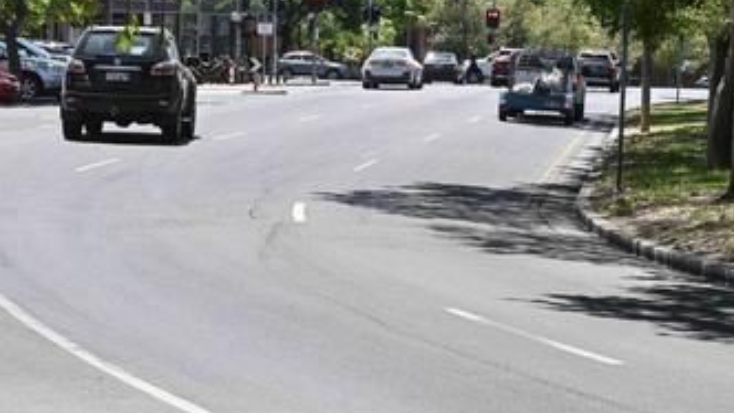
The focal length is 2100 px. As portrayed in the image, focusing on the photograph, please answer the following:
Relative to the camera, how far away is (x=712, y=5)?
3448 cm

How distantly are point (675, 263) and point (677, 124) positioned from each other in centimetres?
2755

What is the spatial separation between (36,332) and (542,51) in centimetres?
3943

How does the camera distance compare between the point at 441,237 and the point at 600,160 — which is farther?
the point at 600,160

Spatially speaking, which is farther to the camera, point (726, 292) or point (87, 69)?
point (87, 69)

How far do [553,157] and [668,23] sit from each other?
4.72 metres

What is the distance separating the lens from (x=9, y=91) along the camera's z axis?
56408 millimetres

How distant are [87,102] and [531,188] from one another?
9.09m

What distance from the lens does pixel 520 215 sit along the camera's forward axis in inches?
1053

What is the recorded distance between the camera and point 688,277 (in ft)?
67.1

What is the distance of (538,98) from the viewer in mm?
51163

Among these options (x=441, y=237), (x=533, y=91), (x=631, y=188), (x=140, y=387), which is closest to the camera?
(x=140, y=387)

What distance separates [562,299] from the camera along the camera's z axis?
17.6 metres

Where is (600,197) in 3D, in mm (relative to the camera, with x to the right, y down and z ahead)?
(3115, -119, 28142)

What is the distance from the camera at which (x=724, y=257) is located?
20895 millimetres

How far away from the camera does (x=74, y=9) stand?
35.7ft

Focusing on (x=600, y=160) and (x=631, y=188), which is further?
(x=600, y=160)

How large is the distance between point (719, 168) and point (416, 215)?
6.78 meters

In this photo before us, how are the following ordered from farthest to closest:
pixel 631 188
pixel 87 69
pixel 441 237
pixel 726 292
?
1. pixel 87 69
2. pixel 631 188
3. pixel 441 237
4. pixel 726 292

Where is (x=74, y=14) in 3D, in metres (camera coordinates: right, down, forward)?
(-1.55, -1.02, 11.11)

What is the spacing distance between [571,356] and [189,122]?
25.0 meters

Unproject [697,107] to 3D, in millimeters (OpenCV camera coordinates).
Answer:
(9864, -2972, 62887)

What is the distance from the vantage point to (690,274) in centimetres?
2069
